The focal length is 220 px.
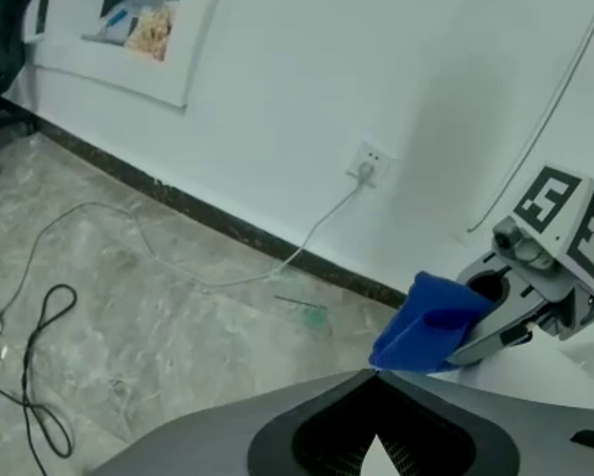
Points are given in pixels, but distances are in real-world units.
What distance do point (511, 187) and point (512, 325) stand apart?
21.06 inches

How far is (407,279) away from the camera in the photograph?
0.672 m

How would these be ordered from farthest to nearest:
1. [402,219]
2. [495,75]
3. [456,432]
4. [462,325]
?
[402,219], [495,75], [462,325], [456,432]

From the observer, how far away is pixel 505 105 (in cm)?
32.4

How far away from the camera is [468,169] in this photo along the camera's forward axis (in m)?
0.436

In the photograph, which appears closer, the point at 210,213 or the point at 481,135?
the point at 481,135

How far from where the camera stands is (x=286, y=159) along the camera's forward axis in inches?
23.08

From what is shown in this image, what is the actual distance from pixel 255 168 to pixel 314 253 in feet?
0.996

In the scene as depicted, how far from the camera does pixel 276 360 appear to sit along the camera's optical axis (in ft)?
1.730

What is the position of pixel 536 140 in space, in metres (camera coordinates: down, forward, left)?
(-0.273, 0.321, -0.558)

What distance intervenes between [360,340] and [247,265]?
0.426 metres

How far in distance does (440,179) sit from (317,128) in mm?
336

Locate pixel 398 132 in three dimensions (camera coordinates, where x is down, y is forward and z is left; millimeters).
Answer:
(-255, 462, -223)

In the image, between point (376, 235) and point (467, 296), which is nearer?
point (467, 296)

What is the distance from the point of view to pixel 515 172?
0.383 metres

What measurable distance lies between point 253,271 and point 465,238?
2.183 feet

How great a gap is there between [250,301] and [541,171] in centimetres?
66.9

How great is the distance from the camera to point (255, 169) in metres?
0.628

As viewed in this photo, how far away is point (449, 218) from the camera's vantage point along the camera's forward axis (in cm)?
51.7

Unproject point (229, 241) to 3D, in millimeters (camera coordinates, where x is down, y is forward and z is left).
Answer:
(10, 768, 227)

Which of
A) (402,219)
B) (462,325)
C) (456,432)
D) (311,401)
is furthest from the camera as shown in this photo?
(402,219)

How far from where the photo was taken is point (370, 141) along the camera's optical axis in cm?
49.6
